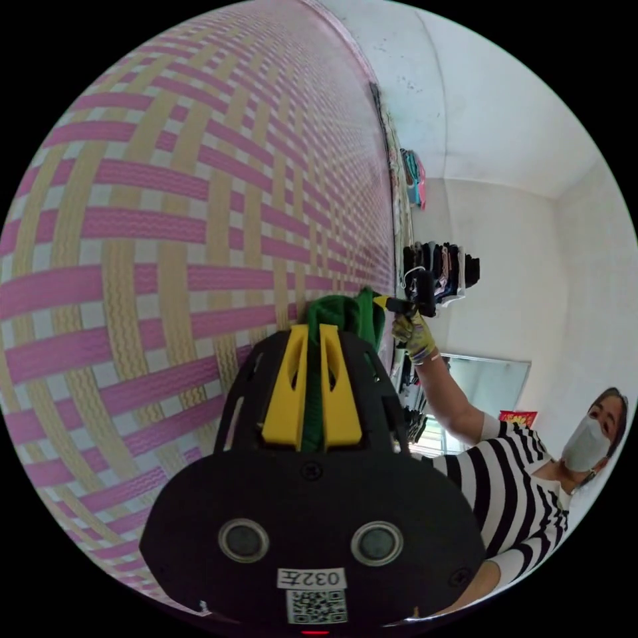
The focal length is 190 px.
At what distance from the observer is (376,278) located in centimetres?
39.5

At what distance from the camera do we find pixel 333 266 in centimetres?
18.6

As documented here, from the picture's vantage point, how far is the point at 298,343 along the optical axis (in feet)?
0.348

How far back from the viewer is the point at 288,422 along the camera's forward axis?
0.066 meters

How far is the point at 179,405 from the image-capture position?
0.061 meters

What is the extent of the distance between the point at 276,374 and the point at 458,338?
83.22 inches

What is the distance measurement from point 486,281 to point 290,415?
2.139 meters

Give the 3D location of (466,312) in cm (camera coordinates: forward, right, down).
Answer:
(153.3, 147.0, -13.4)

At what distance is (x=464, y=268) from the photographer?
64.2 centimetres

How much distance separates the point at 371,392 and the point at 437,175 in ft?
7.427

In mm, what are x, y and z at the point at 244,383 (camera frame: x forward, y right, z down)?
(79, -35, 26)

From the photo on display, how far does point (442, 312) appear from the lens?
5.460 feet

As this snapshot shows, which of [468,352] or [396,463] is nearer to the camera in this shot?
[396,463]

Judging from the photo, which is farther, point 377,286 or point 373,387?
point 377,286

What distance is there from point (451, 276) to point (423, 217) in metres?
1.308

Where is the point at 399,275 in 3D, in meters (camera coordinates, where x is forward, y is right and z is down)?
(0.724, 0.331, -0.212)

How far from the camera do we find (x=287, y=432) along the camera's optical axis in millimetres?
63

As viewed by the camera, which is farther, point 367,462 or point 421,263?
point 421,263

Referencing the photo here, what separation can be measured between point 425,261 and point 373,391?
2.714ft

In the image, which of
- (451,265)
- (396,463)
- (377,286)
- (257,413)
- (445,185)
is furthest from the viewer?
(445,185)

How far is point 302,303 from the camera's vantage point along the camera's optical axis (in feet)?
0.463

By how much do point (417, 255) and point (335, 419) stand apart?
851 millimetres

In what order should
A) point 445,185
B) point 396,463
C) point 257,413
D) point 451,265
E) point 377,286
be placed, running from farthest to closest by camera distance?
point 445,185, point 451,265, point 377,286, point 257,413, point 396,463
